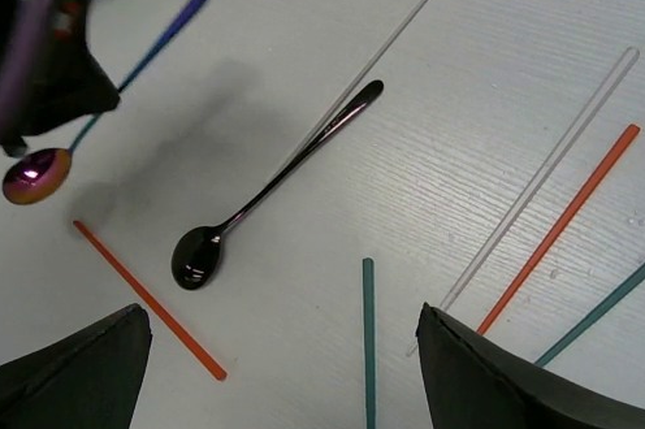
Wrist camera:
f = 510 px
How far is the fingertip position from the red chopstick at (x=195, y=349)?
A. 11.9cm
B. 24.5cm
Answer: B
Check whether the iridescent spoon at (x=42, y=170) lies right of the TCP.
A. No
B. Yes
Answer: A
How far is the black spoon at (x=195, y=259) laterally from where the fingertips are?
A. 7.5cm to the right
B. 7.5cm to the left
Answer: B
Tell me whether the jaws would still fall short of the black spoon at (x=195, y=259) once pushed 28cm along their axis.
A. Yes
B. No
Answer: B
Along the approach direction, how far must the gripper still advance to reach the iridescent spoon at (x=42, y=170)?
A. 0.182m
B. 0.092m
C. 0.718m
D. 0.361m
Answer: A
